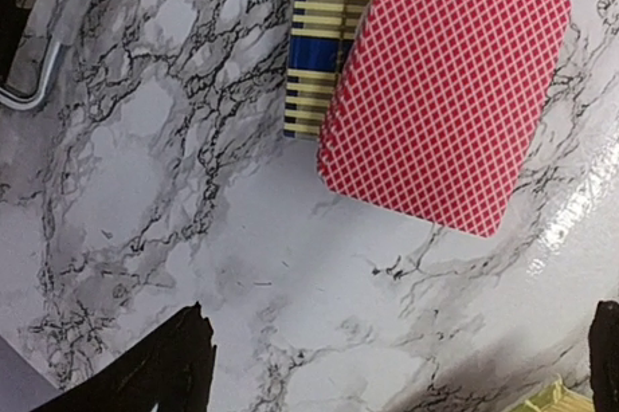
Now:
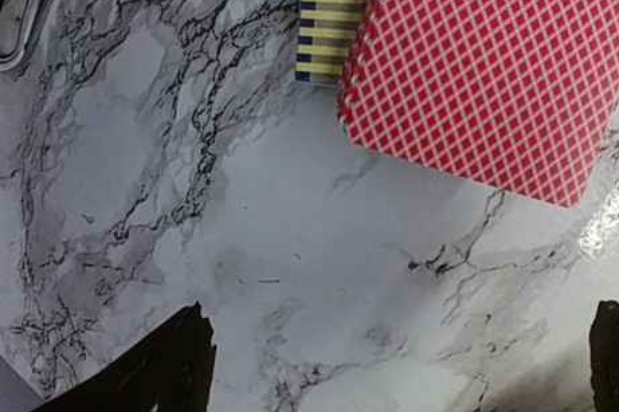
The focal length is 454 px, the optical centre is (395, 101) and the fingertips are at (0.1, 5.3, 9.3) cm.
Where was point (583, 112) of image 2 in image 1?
[498, 170]
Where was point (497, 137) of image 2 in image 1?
[433, 187]
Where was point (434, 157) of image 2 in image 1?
[387, 201]
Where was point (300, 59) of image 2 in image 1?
[287, 120]
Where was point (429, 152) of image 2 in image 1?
[383, 197]
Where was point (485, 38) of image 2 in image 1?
[425, 116]
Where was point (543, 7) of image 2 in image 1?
[469, 93]
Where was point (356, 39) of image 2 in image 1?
[330, 112]
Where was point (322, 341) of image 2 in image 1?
[305, 331]
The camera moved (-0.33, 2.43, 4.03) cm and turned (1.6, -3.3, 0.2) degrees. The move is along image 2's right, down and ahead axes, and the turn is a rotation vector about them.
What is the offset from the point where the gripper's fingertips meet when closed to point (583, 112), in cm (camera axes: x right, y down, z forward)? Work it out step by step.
Match in image 1: (498, 170)
Lens distortion: small
With the camera's turn undone = (498, 170) rotated by (-1.6, 3.3, -0.2) degrees = (527, 184)
Parallax in y = 184 - 112 = 72 px
Pixels from centre = 184 - 101 = 83 px
Depth = (focal length × move down - pixels from centre × move ahead) / parallax = (454 × 2.43 - 83 × 4.03) / 72 = (1103.22 - 334.49) / 72 = 768.73 / 72 = 10.7 cm
Right of the camera ≈ 4.7 cm
Down from the camera ≈ 0.3 cm
Offset = (right, down, depth) - fingertips = (4.7, 0.3, 10.7) - (0.1, 5.3, 9.3) = (4.6, -5.0, 1.4) cm
Between the fingers? no
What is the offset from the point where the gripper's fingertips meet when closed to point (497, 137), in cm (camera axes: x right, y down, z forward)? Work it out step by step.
Match in image 1: (433, 187)
Lens distortion: small
With the camera's turn undone = (433, 187) rotated by (-1.6, 3.3, -0.2) degrees = (460, 201)
Parallax in y = 201 - 137 = 64 px
Pixels from centre = 201 - 101 = 100 px
Depth = (focal length × move down - pixels from centre × move ahead) / parallax = (454 × 2.43 - 100 × 4.03) / 64 = (1103.22 - 403) / 64 = 700.22 / 64 = 10.9 cm
Right of the camera = (x - centre x) × depth / focal length = (497 - 395) × 10.9 / 454 = 2.4 cm
Down from the camera = (y - centre y) × depth / focal length = (137 - 101) × 10.9 / 454 = 0.9 cm
Offset = (right, down, depth) - fingertips = (2.4, 0.9, 10.9) - (0.1, 5.3, 9.3) = (2.3, -4.4, 1.6) cm
Between the fingers? no
